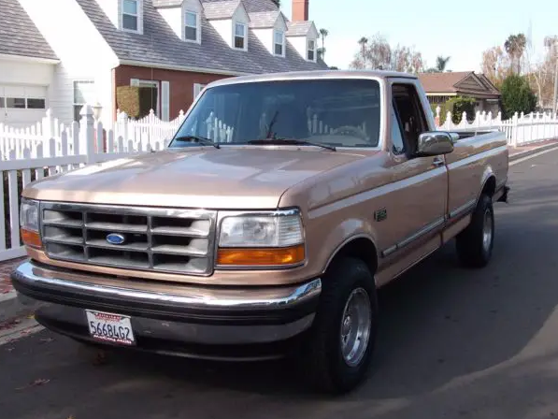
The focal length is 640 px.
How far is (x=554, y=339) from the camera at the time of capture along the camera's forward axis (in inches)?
196

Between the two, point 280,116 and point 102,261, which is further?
point 280,116

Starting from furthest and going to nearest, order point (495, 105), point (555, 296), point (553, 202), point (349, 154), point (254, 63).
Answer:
point (495, 105)
point (254, 63)
point (553, 202)
point (555, 296)
point (349, 154)

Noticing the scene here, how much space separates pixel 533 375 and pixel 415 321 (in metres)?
1.25

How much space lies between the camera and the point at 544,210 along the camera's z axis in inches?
445

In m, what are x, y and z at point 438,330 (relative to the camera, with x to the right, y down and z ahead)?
(1.29, 0.98, 5.17)

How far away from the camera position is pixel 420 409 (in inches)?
150

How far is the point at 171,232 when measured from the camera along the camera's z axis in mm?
3470

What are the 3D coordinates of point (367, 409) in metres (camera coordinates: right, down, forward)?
(0.53, 1.18, 3.80)

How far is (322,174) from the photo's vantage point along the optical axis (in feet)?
12.4

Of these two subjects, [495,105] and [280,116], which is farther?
[495,105]

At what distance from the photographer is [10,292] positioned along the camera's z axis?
564 cm

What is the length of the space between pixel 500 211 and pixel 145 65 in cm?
1540

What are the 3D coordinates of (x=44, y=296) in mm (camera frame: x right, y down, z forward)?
(-1394, 519, 3808)

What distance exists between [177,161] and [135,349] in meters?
1.31

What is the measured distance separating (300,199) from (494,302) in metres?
3.23

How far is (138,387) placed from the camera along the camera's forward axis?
163 inches

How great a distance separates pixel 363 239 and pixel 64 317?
189cm

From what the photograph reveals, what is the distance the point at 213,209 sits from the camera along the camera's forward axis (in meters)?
3.39

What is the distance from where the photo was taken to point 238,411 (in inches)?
149

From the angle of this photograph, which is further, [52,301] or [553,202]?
[553,202]

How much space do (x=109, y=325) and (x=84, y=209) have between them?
685mm

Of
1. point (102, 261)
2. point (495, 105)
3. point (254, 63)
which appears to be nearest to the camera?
point (102, 261)
